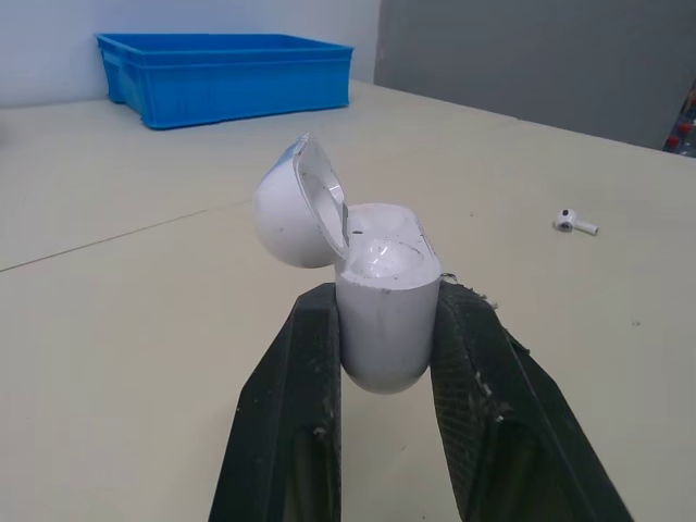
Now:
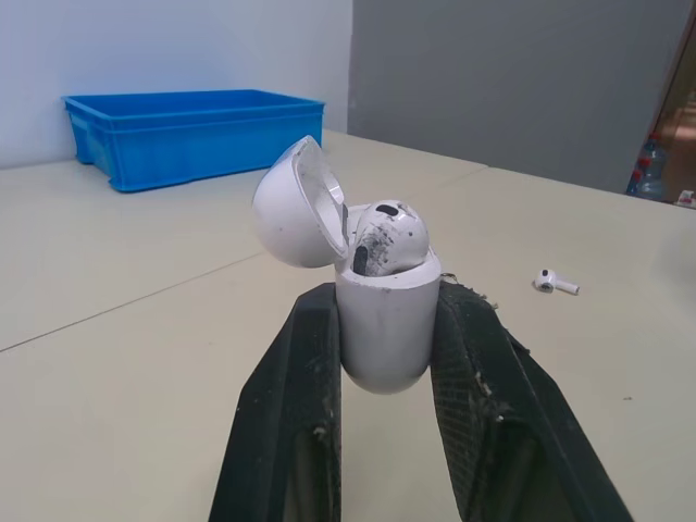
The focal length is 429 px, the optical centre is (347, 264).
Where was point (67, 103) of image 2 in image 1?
[100, 40]
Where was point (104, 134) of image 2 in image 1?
[137, 69]
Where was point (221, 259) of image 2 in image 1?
[250, 191]
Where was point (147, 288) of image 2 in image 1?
[181, 213]
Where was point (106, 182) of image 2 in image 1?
[137, 119]
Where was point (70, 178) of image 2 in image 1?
[103, 115]
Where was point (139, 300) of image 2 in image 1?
[174, 223]
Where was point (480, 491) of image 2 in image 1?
on the gripper
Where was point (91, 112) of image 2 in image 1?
[124, 47]
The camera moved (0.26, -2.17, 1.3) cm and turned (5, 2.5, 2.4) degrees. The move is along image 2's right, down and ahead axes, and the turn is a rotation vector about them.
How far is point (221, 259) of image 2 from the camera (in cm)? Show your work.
Same point in image 1: (250, 191)
Lens distortion: small
Corrected for the turn = (250, 191) rotated by (-5, -2.5, -2.4) degrees = (229, 233)
Disparity in y = 233 - 259 = -26 px
Pixels from centre = 233 - 264 = -31 px
Depth = (focal length · move down - pixels from centre · move ahead) / disparity = (429 · (-2.17) - (-31) · 1.3) / (-26) = (-930.93 - (-40.3)) / (-26) = -890.63 / (-26) = 34.3 cm
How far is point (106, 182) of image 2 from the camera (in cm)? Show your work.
Same point in image 1: (137, 119)
Lens distortion: small
Corrected for the turn = (137, 119) rotated by (-5, -2.5, -2.4) degrees = (114, 166)
Disparity in y = 166 - 182 = -16 px
Pixels from centre = 166 - 264 = -98 px
Depth = (focal length · move down - pixels from centre · move ahead) / disparity = (429 · (-2.17) - (-98) · 1.3) / (-16) = (-930.93 - (-127.4)) / (-16) = -803.53 / (-16) = 50.2 cm
